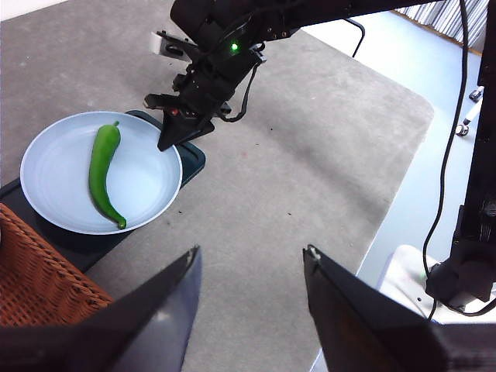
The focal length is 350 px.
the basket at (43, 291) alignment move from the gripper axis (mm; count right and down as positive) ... (-225, 166)
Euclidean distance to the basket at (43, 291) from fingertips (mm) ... 344
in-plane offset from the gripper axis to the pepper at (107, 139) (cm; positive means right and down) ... (-21.3, 4.5)
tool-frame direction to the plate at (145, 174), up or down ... down
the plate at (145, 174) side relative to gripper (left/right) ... left
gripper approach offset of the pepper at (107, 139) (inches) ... 15.4
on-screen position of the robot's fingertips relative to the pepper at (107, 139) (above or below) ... below
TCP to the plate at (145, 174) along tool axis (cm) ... 38.0
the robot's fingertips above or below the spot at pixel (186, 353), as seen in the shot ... above
